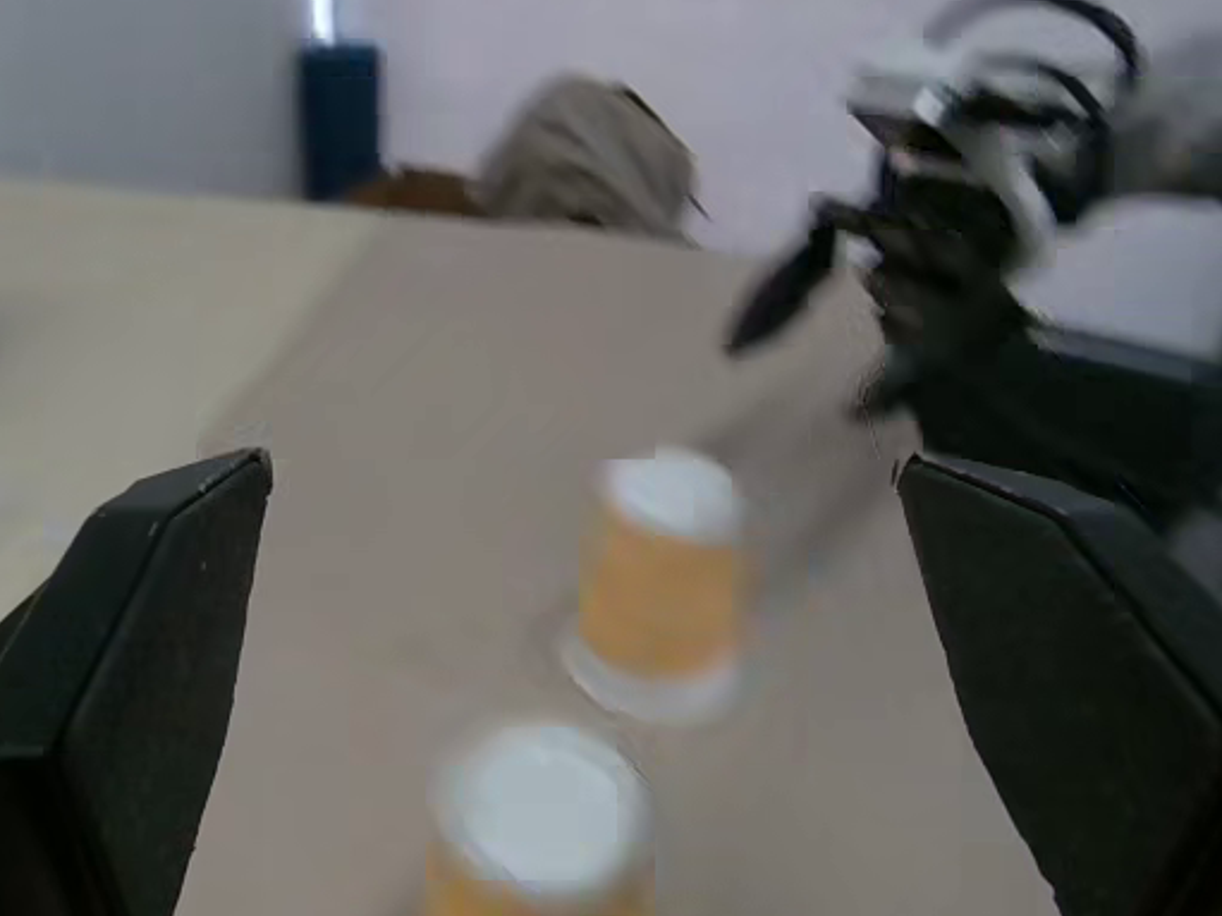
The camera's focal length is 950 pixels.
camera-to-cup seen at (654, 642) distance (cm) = 34
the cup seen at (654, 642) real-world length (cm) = 10
